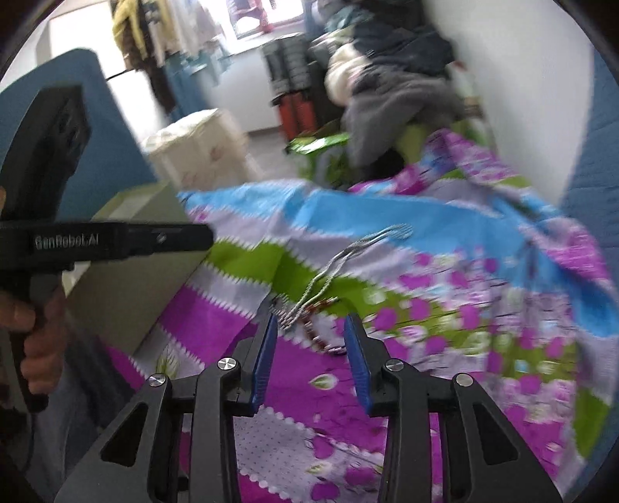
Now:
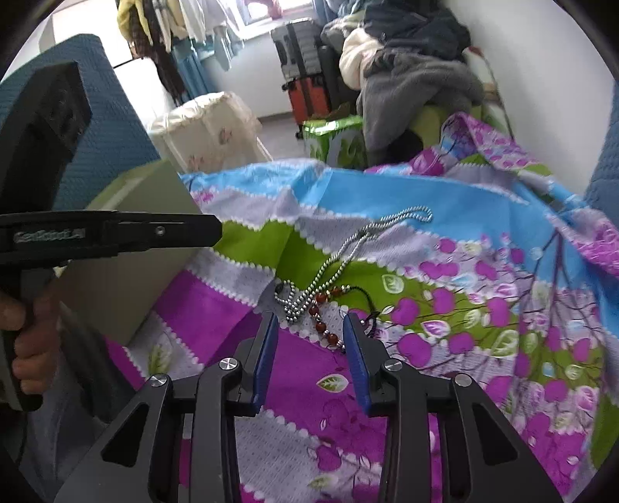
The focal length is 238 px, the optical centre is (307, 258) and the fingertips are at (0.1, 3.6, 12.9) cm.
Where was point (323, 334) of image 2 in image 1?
[314, 340]
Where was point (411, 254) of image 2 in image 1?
[391, 268]
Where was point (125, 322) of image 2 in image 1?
[131, 332]
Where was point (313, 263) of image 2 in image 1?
[304, 278]
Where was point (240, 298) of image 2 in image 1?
[239, 311]
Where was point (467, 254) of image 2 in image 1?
[442, 266]
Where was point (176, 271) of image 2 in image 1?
[179, 286]
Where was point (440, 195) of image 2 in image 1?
[418, 213]
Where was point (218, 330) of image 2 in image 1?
[219, 341]
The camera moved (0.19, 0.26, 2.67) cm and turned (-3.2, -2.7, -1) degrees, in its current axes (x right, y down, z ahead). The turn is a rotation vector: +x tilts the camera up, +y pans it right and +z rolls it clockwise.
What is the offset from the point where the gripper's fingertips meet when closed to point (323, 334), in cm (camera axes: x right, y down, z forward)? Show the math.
Same point in image 1: (314, 340)
Lens distortion: small
Corrected for the turn = (314, 340) rotated by (3.2, 2.7, 1) degrees = (324, 326)
Shift in y = 326 - 334 = -8 px, too small to triangulate
Depth by eye ≈ 16.5 cm
Right of the camera ≈ 1.2 cm
Down from the camera ≈ 5.5 cm
Offset = (right, down, depth) - fingertips = (1.2, 5.5, 16.5) - (0.1, 3.6, 12.9) = (1.1, 1.9, 3.6) cm
Is that point where the fingertips would close? no
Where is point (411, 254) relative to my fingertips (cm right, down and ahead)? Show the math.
Same point in image 1: (391, 268)
Lens distortion: small
Corrected for the turn = (391, 268) rotated by (3.2, 2.7, 1) degrees = (404, 256)
Shift in x = 404 - 411 = -7 px, too small to triangulate
Depth by eye ≈ 19.1 cm
Right of the camera ≈ 8.9 cm
Down from the camera ≈ -0.3 cm
Offset = (right, down, depth) - fingertips = (8.9, -0.3, 19.1) - (0.1, 3.6, 12.9) = (8.8, -3.9, 6.2) cm
Is that point where the fingertips would close? no
